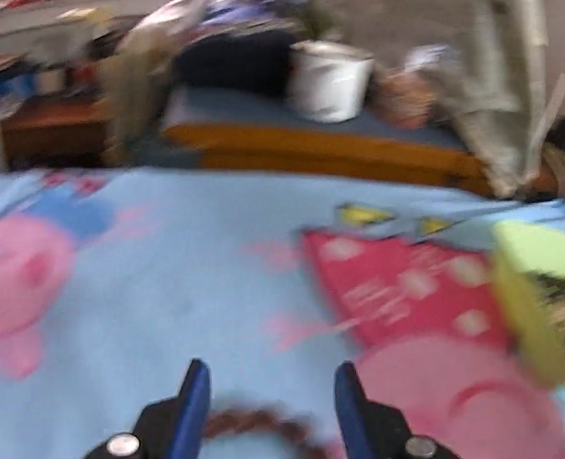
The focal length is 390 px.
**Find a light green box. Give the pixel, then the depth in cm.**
(542,250), 32 centimeters

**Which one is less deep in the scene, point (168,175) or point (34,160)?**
point (168,175)

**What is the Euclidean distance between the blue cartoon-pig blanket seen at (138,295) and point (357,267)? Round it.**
approx. 17 centimeters

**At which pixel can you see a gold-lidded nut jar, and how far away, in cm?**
not in view

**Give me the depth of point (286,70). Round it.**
approx. 48 centimeters

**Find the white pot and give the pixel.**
(327,81)

